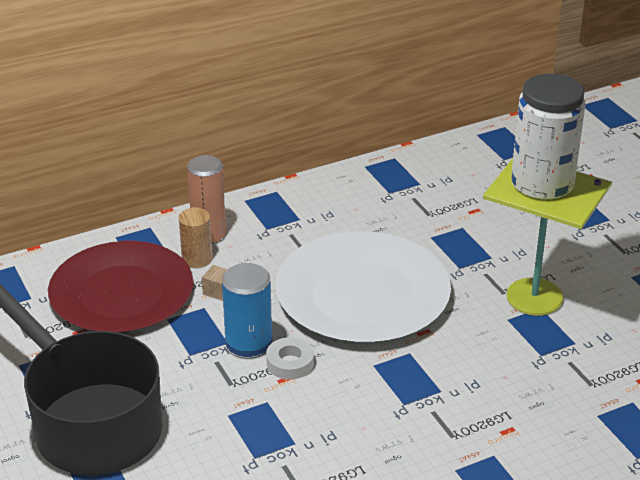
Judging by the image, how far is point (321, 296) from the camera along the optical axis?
6.556ft

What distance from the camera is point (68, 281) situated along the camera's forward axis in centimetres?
201.4

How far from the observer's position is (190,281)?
2.007 meters

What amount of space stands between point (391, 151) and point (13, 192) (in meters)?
0.657

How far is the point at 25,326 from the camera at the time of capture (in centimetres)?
179.9

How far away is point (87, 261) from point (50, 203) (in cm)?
39.9

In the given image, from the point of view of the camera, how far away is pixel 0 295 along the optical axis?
1.827m

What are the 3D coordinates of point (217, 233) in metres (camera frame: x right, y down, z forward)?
(-0.157, -0.010, 2.094)

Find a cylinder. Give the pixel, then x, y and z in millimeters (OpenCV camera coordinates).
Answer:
(195, 237), at (-184, -4, 2021)

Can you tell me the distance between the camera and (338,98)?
258.3 centimetres

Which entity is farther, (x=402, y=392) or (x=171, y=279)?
(x=171, y=279)

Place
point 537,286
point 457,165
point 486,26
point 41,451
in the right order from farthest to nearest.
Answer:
1. point 486,26
2. point 457,165
3. point 537,286
4. point 41,451

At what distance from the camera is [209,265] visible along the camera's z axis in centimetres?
206.3

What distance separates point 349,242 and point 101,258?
0.375m

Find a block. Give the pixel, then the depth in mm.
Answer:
(213, 282), 1982 mm

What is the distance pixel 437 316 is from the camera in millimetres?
1934

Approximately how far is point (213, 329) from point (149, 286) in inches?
5.34

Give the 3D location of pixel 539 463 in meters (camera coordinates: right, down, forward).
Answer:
(0.279, 0.284, 1.739)

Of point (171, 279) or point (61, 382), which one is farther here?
point (171, 279)
